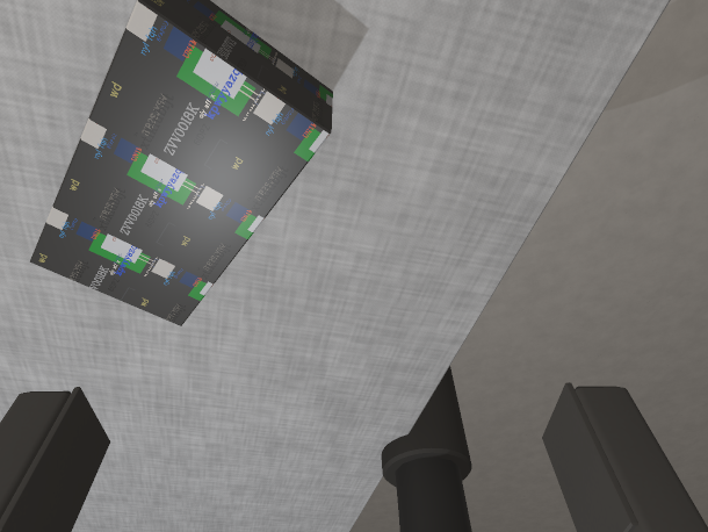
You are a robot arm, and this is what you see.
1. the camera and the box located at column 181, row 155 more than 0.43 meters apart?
no
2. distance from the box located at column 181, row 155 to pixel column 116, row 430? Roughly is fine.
0.35 meters
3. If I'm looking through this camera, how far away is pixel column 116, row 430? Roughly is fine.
0.45 meters
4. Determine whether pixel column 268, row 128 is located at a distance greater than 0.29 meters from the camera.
no
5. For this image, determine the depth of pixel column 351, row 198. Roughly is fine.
0.28 meters
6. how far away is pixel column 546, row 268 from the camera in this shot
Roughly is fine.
1.51 meters
